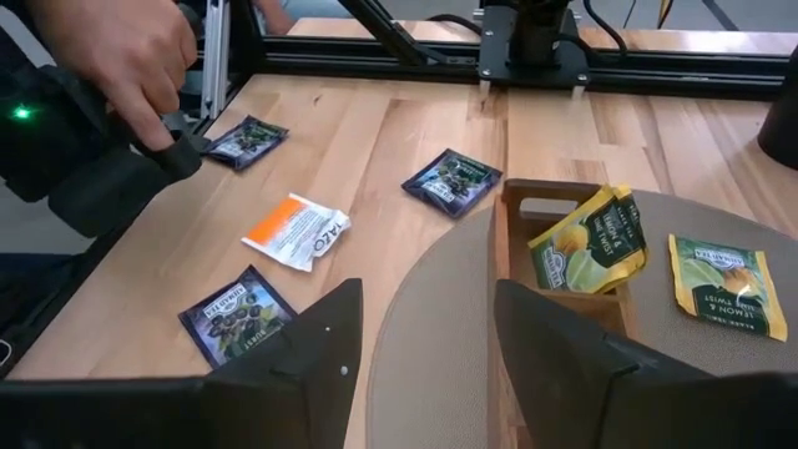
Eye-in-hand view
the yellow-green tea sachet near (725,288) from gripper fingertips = 291mm
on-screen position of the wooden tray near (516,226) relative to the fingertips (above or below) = above
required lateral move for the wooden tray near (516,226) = right
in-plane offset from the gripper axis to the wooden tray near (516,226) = 80mm to the right, then 50mm down
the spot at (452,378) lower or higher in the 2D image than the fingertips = lower
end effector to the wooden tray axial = 188mm
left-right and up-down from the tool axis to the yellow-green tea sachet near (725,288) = 227mm to the right, then 88mm down
